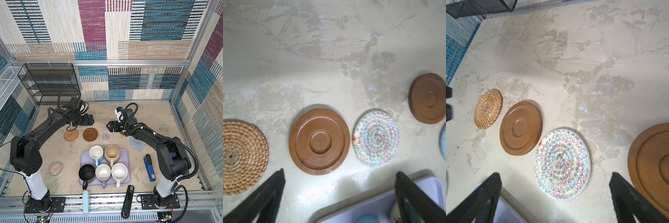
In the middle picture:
[request] How far in the gripper's pointing direction does the wooden coaster @ (x=319, y=142) lie beyond the fingertips, in cm? Return JSON.
[reply] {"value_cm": 10.9}
[request] Give me the side offset to the wooden coaster @ (x=319, y=142), measured from the fingertips. (Unit: cm) Return JSON. Use signs: + is right.
[reply] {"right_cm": -3.8}
